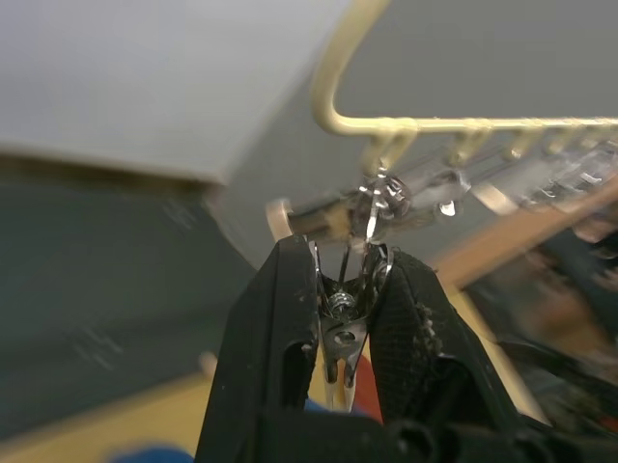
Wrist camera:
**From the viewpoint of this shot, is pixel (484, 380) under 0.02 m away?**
no

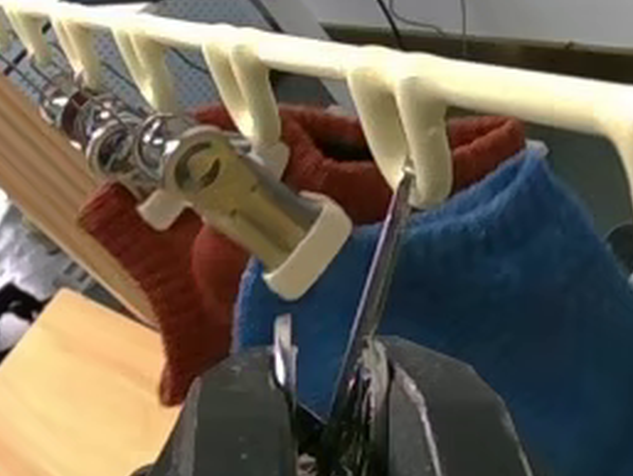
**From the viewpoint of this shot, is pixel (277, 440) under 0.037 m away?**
no

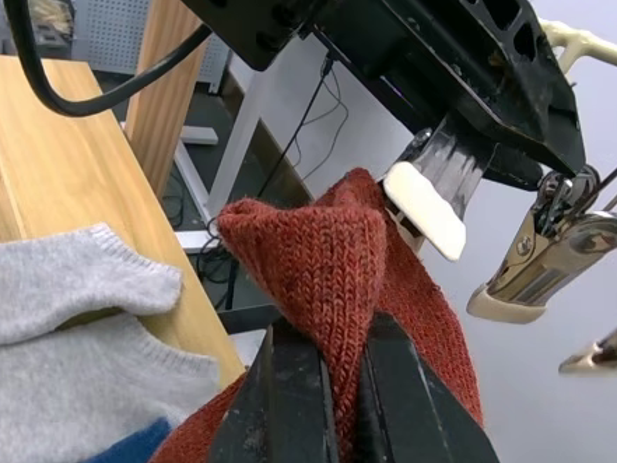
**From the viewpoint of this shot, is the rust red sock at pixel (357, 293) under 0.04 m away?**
no

